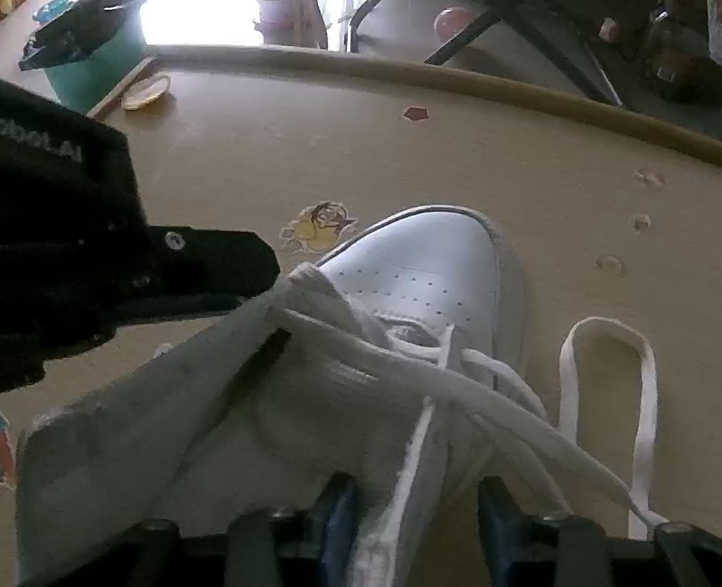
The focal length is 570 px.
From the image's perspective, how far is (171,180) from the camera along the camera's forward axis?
0.293m

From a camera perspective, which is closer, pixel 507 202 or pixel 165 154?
pixel 507 202

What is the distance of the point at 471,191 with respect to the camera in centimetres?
27.4

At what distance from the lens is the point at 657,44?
1.057 m

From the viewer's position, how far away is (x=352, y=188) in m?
0.279

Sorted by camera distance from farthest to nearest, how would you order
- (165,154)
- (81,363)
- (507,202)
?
(165,154) > (507,202) > (81,363)

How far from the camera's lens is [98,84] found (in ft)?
3.111

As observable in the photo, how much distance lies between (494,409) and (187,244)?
0.262ft

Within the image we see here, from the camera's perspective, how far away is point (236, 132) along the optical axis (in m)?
0.314

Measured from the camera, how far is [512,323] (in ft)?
0.569

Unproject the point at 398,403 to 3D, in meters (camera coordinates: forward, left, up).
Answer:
(0.133, -0.009, -0.026)

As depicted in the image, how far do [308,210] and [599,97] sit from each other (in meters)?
0.822

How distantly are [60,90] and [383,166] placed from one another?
3.152ft

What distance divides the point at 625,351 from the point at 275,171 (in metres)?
0.192

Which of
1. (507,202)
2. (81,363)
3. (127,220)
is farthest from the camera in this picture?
(507,202)

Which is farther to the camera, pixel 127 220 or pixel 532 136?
pixel 532 136

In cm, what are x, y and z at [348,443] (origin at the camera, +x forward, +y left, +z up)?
(13.5, 0.3, -3.6)

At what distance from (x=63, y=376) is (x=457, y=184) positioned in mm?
207

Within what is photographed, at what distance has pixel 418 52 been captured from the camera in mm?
1185

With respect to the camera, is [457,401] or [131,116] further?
[131,116]

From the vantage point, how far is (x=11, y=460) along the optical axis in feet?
0.658

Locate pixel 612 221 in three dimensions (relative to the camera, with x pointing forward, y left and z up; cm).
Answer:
(26.0, -12.3, 3.8)

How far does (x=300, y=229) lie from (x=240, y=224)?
3.0 cm
